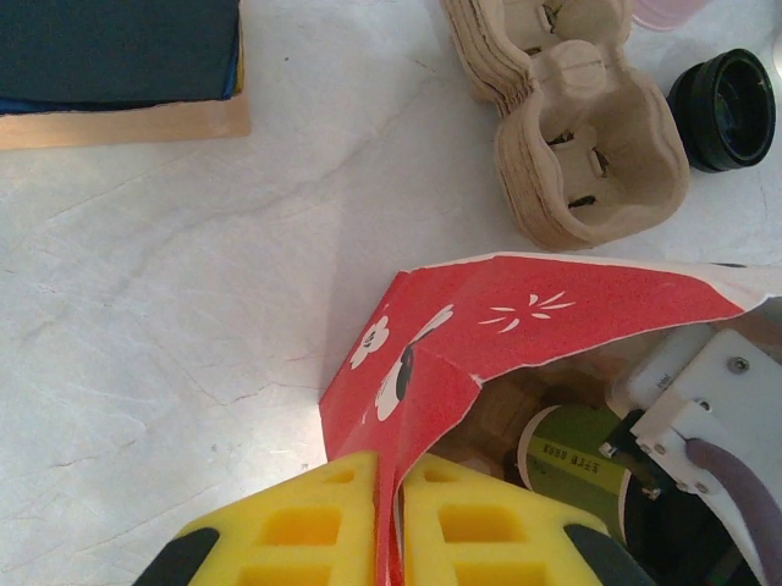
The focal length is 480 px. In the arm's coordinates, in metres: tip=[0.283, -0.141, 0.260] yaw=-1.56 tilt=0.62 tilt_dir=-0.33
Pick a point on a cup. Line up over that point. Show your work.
Cup: pixel (574, 470)
Spot straight below the gripper: (302, 389)
Error right in the image ≈ 0.128 m
Error up in the image ≈ -0.035 m
Image right, in the arm's axes = (cos(yaw), sin(yaw)) = (cos(-1.56), sin(-1.56)) = (0.011, -1.000)
Image up, in the arm's axes = (-sin(yaw), cos(yaw)) = (1.000, 0.011)
Move = error right × image right + error up × image up = 0.128 × (0.011, -1.000) + (-0.035) × (1.000, 0.011) = (-0.034, -0.128) m
Goal = tip + move = (0.283, -0.141) + (-0.034, -0.128) = (0.249, -0.269) m
Length of the move = √((-0.034)² + (-0.128)²) = 0.132 m
Lined up before moving (within 0.02 m)? 0.132 ≥ 0.02, so no
